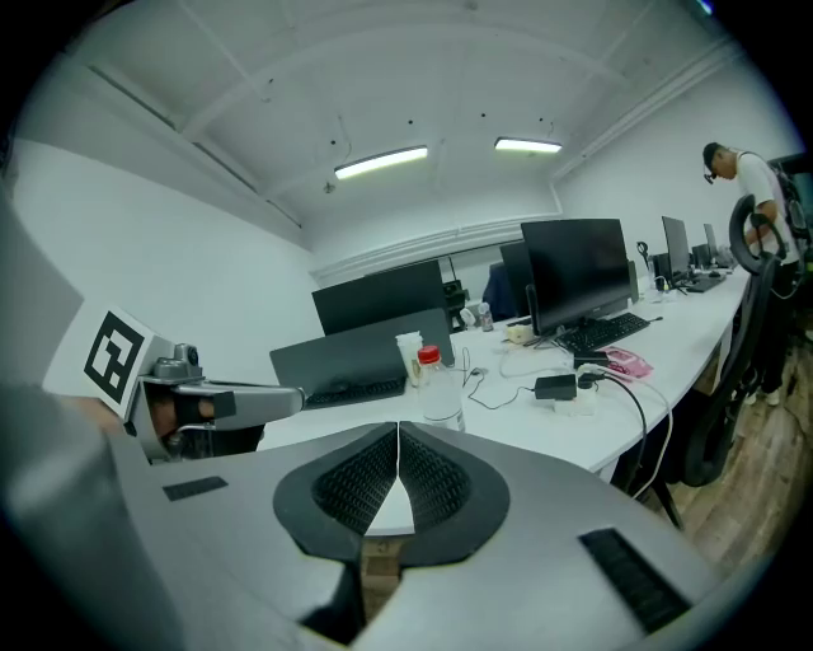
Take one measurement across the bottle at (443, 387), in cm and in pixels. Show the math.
Physical size ≈ 5.6 cm
Opposite edges: (420, 391), (457, 386)
Size in pixels = √((457 - 420)² + (391 - 386)²) = 37 px
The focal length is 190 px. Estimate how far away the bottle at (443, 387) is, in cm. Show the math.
Depth = focal length × physical size / size in pixels = 190 × 5.6 / 37 = 28.8 cm
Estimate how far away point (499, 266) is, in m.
1.34
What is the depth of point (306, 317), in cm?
276.7
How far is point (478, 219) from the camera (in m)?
3.06
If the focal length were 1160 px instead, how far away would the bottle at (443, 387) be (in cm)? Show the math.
Depth = focal length × physical size / size in pixels = 1160 × 5.6 / 37 = 175.6 cm
